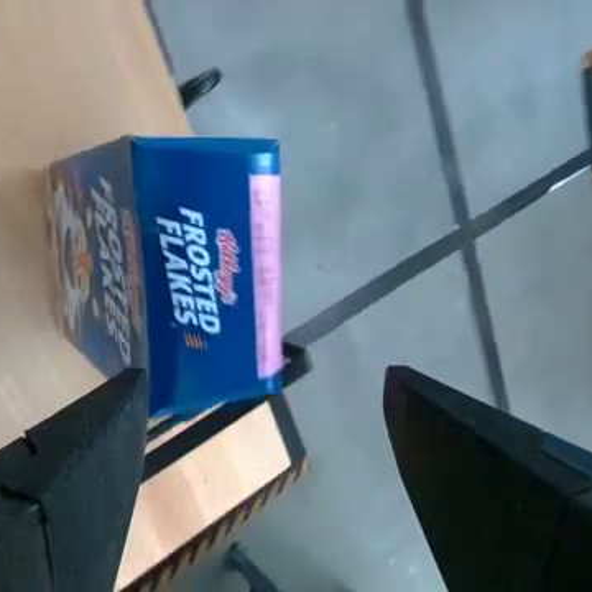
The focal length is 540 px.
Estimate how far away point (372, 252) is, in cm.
167.7
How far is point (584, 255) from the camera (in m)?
2.246
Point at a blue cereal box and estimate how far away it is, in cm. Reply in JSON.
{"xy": [163, 204], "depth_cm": 13.0}
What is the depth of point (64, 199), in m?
0.197
